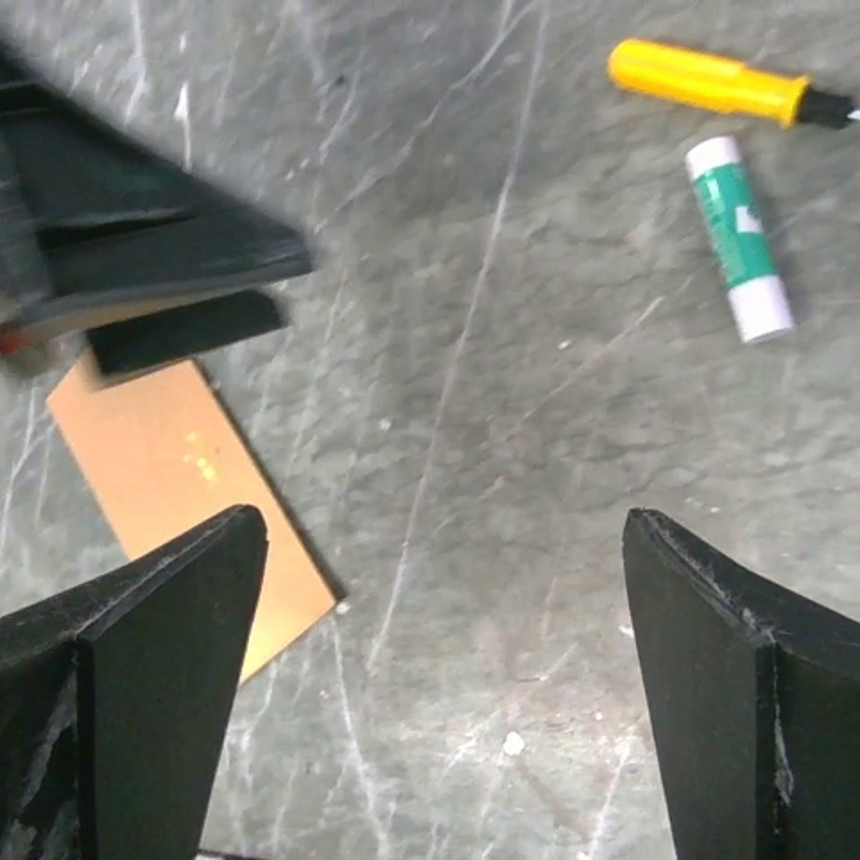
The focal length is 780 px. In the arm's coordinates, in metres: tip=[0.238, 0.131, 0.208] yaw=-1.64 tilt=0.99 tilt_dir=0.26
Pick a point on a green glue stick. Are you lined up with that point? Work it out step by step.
Green glue stick: at (753, 285)
Spot straight below the gripper: (672, 488)
Error right in the picture ≈ 0.036 m
Error up in the picture ≈ 0.080 m
Picture right, in the arm's axes = (cos(yaw), sin(yaw)) = (cos(-1.64), sin(-1.64)) = (-0.069, -0.998)
Picture up, in the arm's axes = (-sin(yaw), cos(yaw)) = (0.998, -0.069)
Move = error right * picture right + error up * picture up = 0.036 * (-0.069, -0.998) + 0.080 * (0.998, -0.069) = (0.077, -0.041) m
New position = tip + move = (0.238, 0.131) + (0.077, -0.041) = (0.315, 0.090) m
Length of the move = sqrt(0.077^2 + (-0.041)^2) = 0.087 m
Lined up (within 0.02 m)? 0.087 >= 0.02, so no
